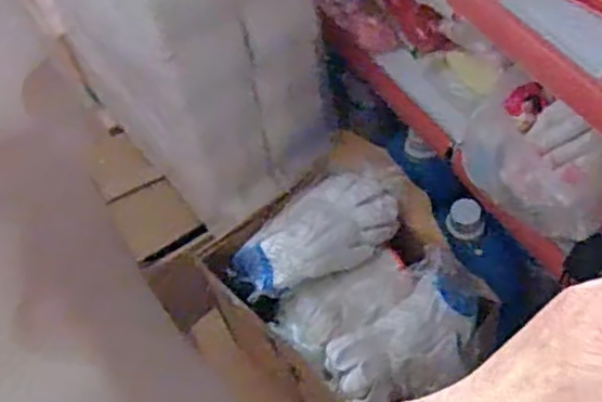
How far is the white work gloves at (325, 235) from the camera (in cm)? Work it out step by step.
Edges: (245, 286), (390, 188)
Actual size ≈ 23.7 cm
Apparent size = √((390 - 245)² + (286 - 188)²) = 175 px
Focal length ≈ 730 px
Distance from the camera = focal length · actual size / apparent size = 730 · 23.7 / 175 = 98.9 cm
